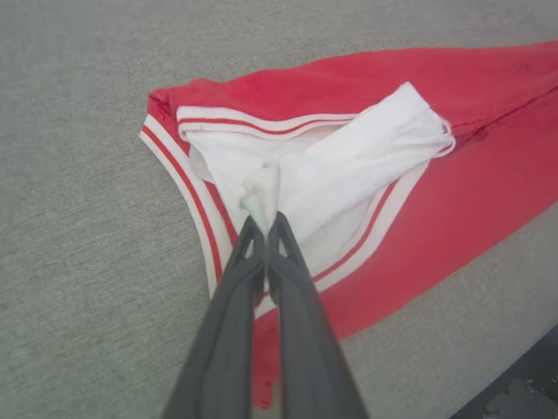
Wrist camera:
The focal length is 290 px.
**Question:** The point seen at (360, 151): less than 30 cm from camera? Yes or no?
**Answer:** Yes

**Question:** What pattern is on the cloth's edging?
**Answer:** Striped

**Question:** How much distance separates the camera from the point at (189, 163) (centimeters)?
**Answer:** Roughly 17.3 cm

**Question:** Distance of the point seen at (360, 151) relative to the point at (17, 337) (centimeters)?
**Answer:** Roughly 20.3 cm

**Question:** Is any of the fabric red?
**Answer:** Yes, much of it is.

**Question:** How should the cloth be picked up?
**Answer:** Pinch a raised fold gently.

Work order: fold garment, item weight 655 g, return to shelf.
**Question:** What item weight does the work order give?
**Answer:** The work order gives a weight of 655 g.

